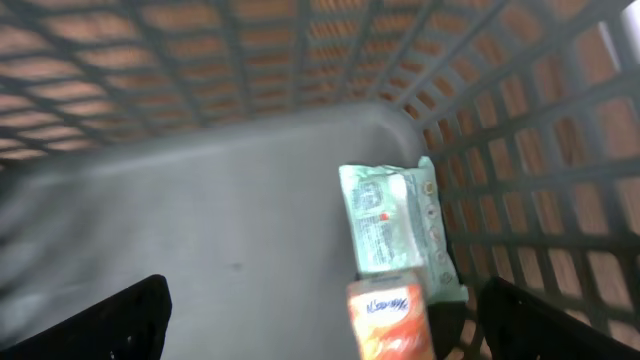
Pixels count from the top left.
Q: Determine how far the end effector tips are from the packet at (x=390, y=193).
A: 17.2 centimetres
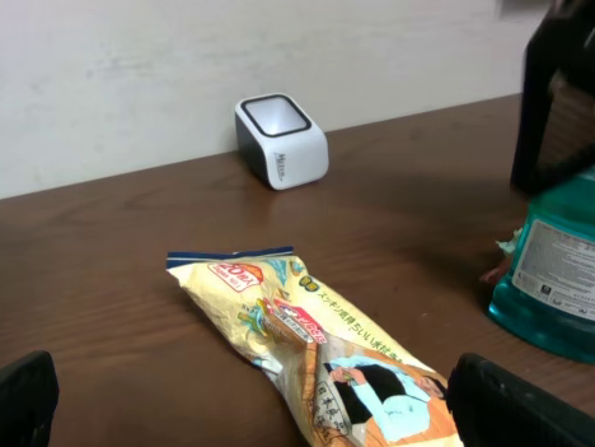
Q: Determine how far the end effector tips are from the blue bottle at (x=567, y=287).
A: 26.3 centimetres
